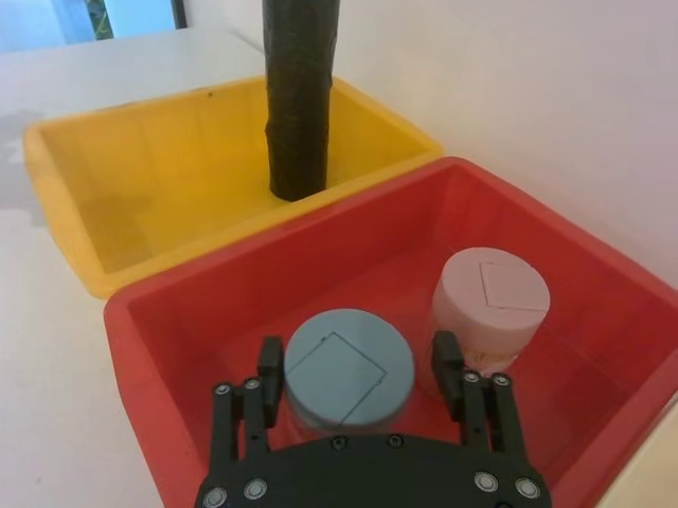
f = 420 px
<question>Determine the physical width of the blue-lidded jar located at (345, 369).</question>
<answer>The blue-lidded jar located at (345, 369): about 5.1 centimetres.</answer>
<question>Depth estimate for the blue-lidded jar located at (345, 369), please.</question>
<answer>Close to 15.4 centimetres.</answer>
